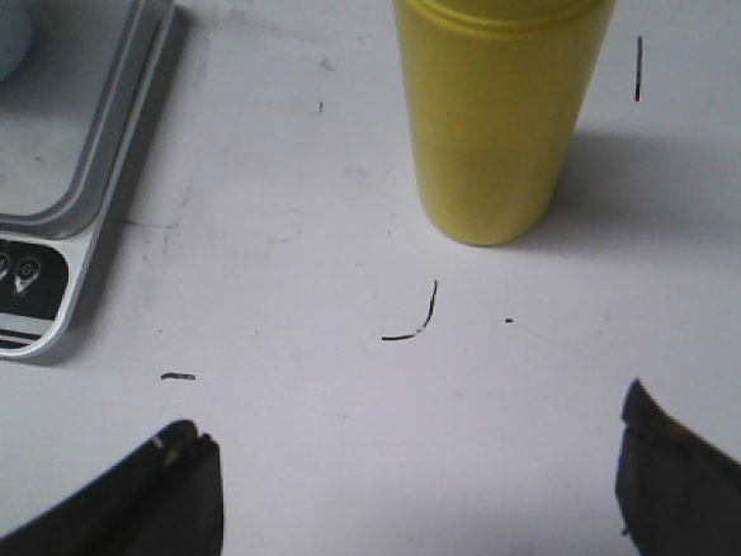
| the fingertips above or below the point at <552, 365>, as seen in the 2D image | below |
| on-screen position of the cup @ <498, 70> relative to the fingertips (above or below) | above |
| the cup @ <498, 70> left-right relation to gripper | right |
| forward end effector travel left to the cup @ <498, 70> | 7.6 cm |
